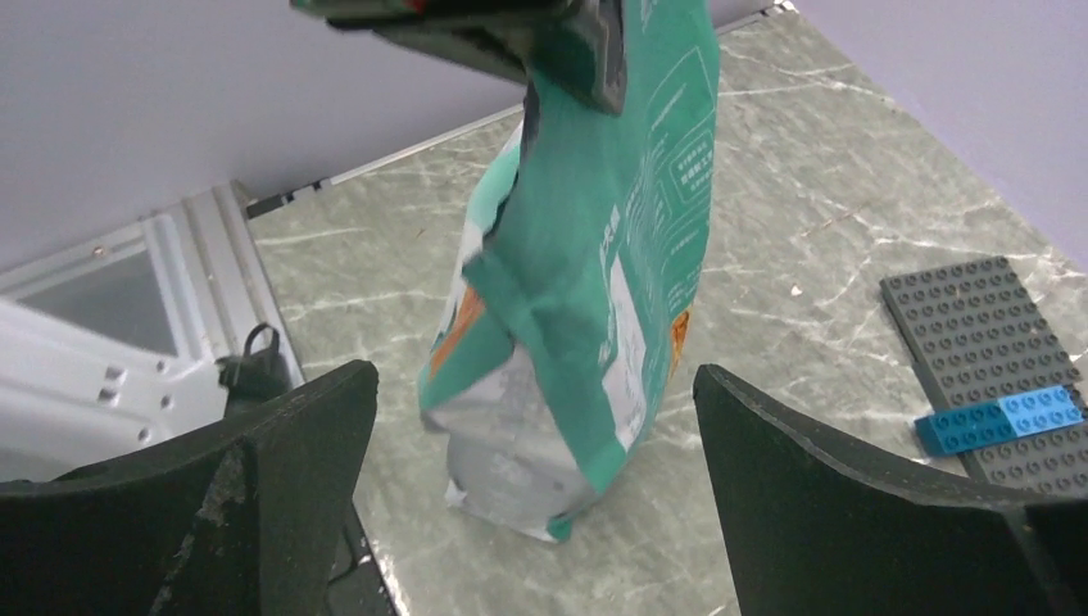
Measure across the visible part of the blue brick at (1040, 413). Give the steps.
Real size ≈ 3.3 cm
Edges: (1035, 390), (1045, 430)
Size in the image = √((1045 − 1035)² + (430 − 390)²) = 41 px
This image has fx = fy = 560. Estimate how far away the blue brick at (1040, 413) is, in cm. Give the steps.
Distance from the camera = focal length × real size ÷ size in the image = 560 × 3.3 ÷ 41 = 45.1 cm
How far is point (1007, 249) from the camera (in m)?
0.556
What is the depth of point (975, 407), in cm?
44.9
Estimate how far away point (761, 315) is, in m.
0.516
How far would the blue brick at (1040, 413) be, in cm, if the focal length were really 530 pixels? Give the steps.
Distance from the camera = focal length × real size ÷ size in the image = 530 × 3.3 ÷ 41 = 42.7 cm
